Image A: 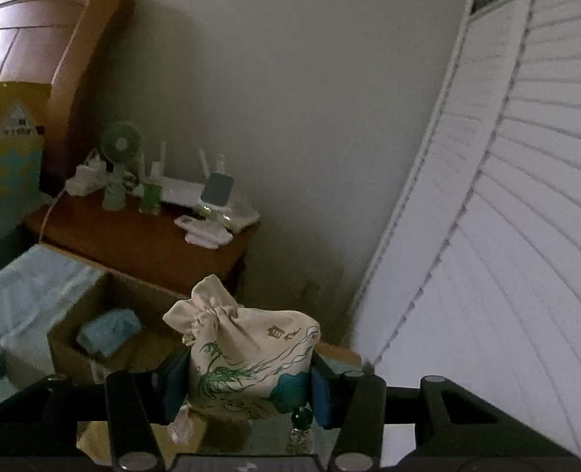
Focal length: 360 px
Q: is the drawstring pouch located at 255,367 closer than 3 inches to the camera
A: nope
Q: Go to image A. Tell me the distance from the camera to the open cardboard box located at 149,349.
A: The distance from the camera to the open cardboard box located at 149,349 is 15.8 inches.
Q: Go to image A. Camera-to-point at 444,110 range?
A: The point at 444,110 is at a depth of 29.4 inches.
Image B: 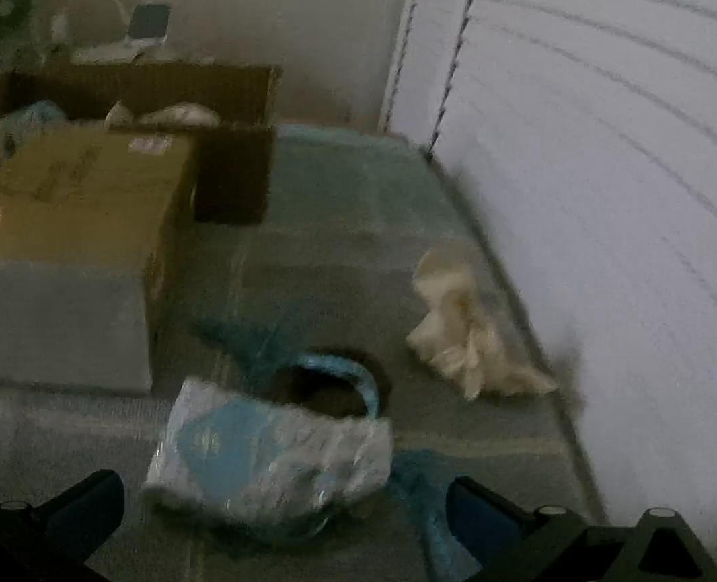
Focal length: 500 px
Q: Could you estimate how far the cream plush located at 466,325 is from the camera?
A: The cream plush located at 466,325 appears at a camera distance of 8.0 inches.
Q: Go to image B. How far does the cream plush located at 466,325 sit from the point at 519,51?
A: Measured in 3D, the distance from the point at 519,51 to the cream plush located at 466,325 is 9.3 inches.
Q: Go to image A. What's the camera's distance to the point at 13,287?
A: Relative to the camera, the point at 13,287 sits at a depth of 16.0 inches.
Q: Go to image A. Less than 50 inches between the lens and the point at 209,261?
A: yep
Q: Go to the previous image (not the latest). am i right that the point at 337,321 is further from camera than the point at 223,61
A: yep
